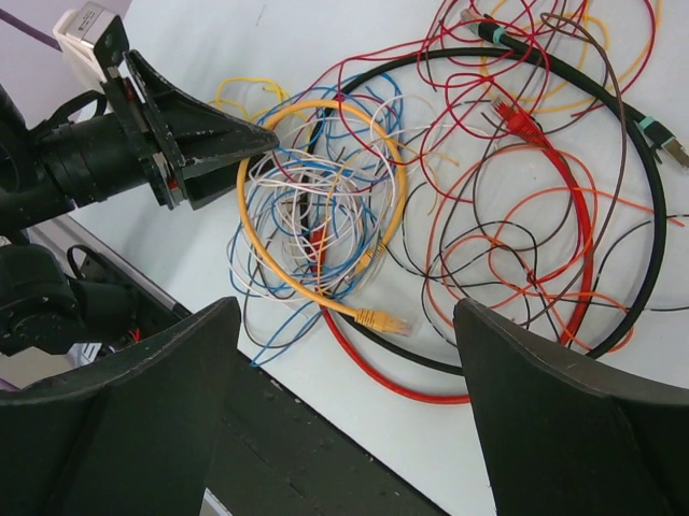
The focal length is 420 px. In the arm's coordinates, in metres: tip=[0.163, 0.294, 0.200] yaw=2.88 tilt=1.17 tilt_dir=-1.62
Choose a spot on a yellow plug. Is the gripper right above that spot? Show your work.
Yellow plug: at (377, 319)
Spot straight below the gripper: (465, 333)
Error right in the picture ≈ -0.060 m
Error up in the picture ≈ 0.012 m
Picture right, in the arm's axes = (cos(yaw), sin(yaw)) = (cos(2.88), sin(2.88)) = (-0.966, 0.259)
Picture up, in the arm's axes = (-sin(yaw), cos(yaw)) = (-0.259, -0.966)
Move = error right * picture right + error up * picture up = -0.060 * (-0.966, 0.259) + 0.012 * (-0.259, -0.966) = (0.055, -0.027) m
Target = tip + move = (0.163, 0.294) + (0.055, -0.027) = (0.218, 0.267) m
Length of the move = sqrt(0.055^2 + (-0.027)^2) = 0.061 m
Lined up (within 0.02 m)? 0.061 >= 0.02, so no
